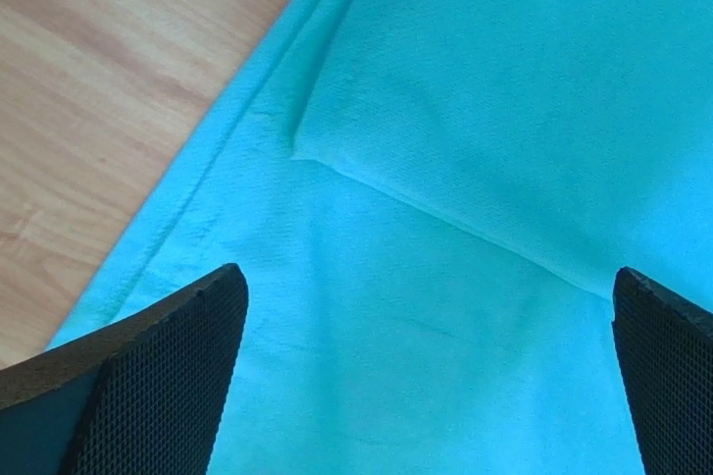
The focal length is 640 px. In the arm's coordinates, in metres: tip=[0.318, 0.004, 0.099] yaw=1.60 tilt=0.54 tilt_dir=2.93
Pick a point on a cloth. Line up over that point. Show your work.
Cloth: pixel (521, 115)
Going straight down, the gripper lands at: (395, 164)
Error right in the image ≈ 0.047 m
Error up in the image ≈ 0.018 m
Image right, in the arm's axes = (cos(yaw), sin(yaw)) = (cos(1.60), sin(1.60)) = (-0.029, 1.000)
Image up, in the arm's axes = (-sin(yaw), cos(yaw)) = (-1.000, -0.029)
Move = error right * image right + error up * image up = 0.047 * (-0.029, 1.000) + 0.018 * (-1.000, -0.029) = (-0.019, 0.046) m
Target = tip + move = (0.318, 0.004) + (-0.019, 0.046) = (0.299, 0.050) m
Distance to move = sqrt((-0.019)^2 + 0.046^2) = 0.050 m
Lined up before moving (within 0.02 m)? 0.050 >= 0.02, so no
